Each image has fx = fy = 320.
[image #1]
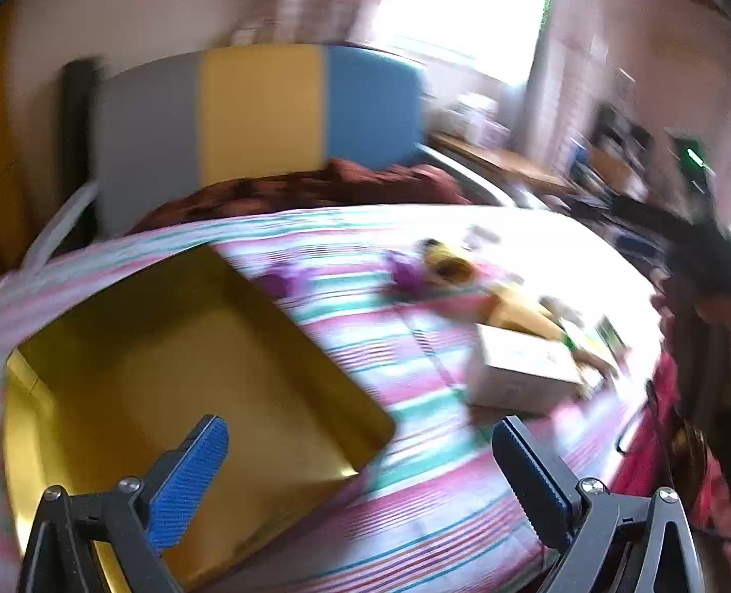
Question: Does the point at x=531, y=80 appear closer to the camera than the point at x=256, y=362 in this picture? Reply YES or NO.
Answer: NO.

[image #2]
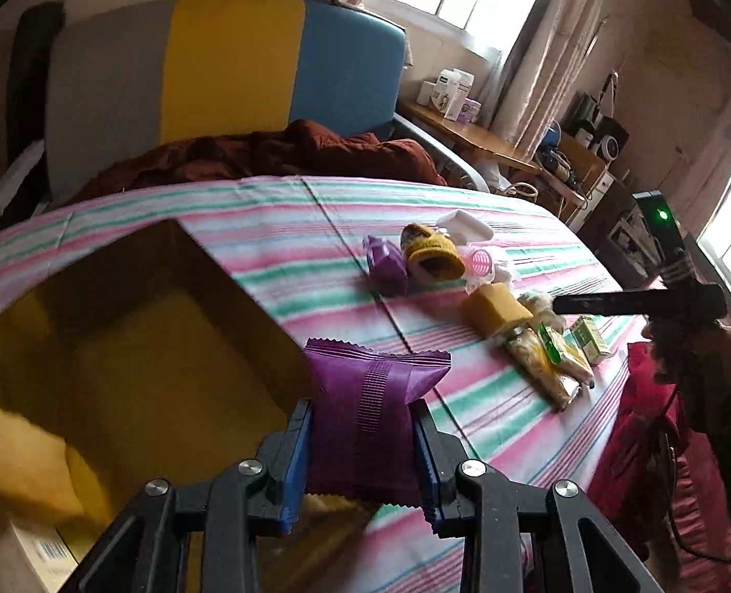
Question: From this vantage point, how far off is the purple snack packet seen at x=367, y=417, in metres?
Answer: 0.098

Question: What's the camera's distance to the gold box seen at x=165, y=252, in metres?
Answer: 0.249

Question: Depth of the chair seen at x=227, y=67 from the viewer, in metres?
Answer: 0.633

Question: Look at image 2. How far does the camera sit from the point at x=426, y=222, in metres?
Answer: 0.476

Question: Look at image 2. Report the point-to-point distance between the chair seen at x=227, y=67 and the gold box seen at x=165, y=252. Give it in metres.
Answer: 0.725

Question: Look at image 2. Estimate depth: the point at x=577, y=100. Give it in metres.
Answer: 1.705

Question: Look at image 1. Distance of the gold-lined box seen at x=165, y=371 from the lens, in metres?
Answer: 0.242

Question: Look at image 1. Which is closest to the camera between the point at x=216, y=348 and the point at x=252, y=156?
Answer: point at x=216, y=348

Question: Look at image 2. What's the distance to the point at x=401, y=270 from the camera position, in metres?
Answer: 0.322

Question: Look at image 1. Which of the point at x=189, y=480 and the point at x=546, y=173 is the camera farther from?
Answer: point at x=546, y=173

